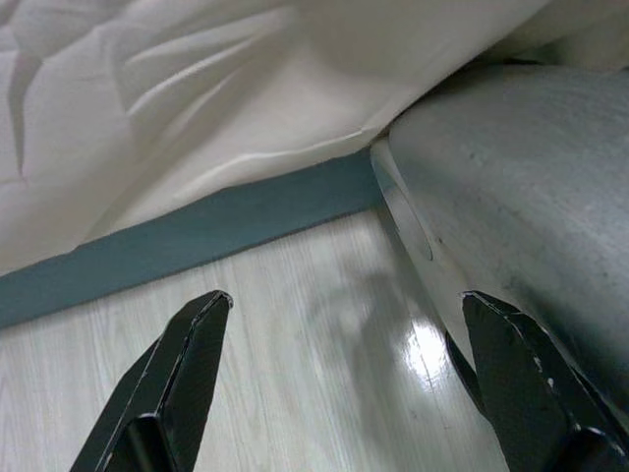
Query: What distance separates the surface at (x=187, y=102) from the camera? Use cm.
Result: 16.8 centimetres
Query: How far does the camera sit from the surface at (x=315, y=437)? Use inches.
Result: 17.5 inches
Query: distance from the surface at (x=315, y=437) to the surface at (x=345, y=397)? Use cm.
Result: 5.5 centimetres
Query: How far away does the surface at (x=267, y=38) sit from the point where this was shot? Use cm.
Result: 14.9 centimetres
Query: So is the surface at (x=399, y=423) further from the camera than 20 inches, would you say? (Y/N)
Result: N
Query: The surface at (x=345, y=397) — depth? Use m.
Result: 0.444 metres
